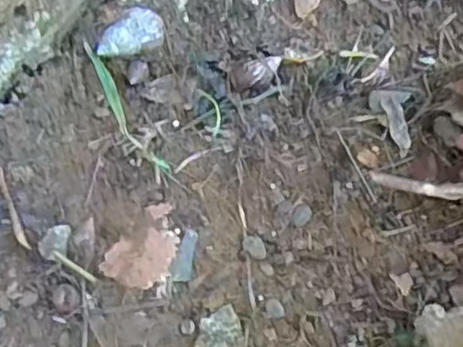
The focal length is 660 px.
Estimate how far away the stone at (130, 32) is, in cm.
56.0
